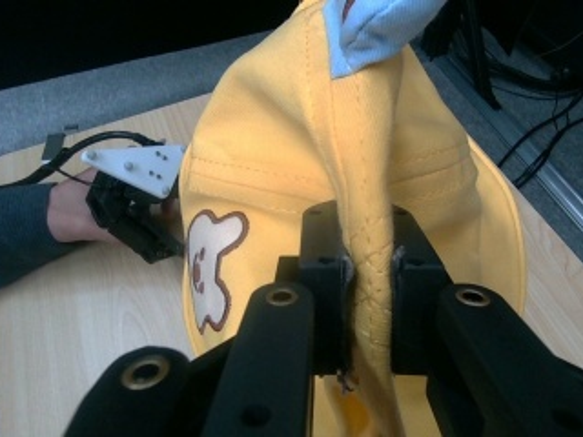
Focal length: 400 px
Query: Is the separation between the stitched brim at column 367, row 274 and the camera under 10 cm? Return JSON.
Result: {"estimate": true}
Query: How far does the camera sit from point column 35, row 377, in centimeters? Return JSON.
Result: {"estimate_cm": 38.9}
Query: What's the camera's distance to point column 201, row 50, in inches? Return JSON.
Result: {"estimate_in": 60.4}
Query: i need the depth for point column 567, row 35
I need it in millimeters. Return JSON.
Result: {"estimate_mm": 1188}
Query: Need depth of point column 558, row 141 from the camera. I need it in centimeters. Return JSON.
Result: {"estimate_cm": 127.8}
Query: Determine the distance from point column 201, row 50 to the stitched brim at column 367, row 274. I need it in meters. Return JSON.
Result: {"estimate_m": 1.634}
